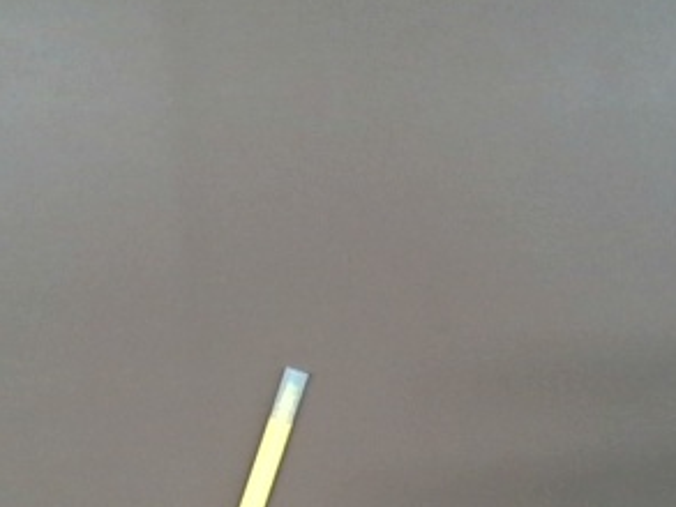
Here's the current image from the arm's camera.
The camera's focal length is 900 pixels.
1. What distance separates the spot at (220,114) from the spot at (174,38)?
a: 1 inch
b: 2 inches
b: 2 inches
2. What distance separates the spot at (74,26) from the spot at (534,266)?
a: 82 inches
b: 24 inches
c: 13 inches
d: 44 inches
c: 13 inches
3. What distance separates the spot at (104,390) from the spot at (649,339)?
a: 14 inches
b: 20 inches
a: 14 inches
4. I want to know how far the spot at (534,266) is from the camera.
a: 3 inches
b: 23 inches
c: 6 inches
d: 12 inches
b: 23 inches
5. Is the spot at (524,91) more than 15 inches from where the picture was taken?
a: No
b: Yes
b: Yes
